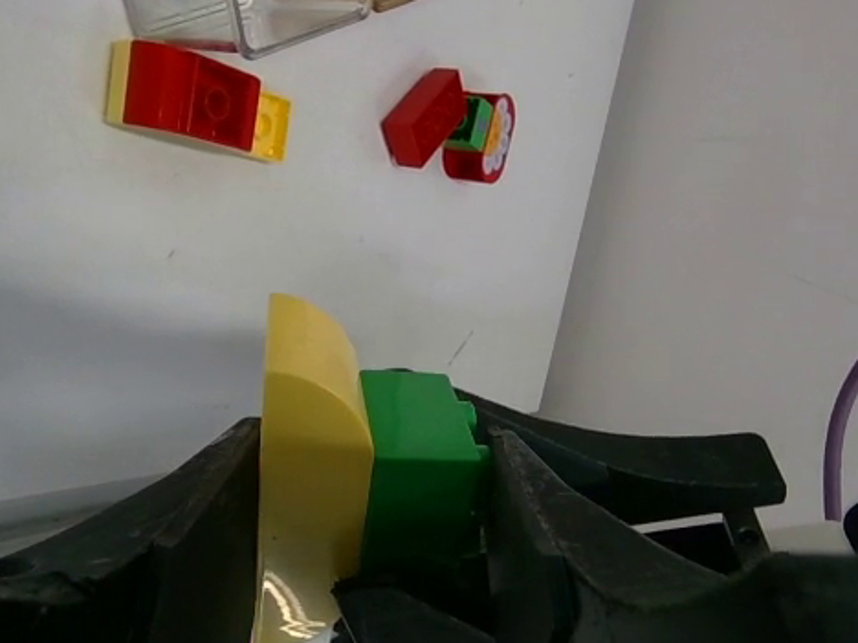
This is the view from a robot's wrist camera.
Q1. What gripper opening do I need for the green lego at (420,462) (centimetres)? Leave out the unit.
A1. 2

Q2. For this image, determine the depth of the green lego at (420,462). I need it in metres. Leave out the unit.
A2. 0.12

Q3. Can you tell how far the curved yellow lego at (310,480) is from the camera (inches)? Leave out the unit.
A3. 5

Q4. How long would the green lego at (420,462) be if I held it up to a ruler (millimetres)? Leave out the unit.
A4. 39

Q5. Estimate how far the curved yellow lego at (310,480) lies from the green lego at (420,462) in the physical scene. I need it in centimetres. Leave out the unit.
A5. 2

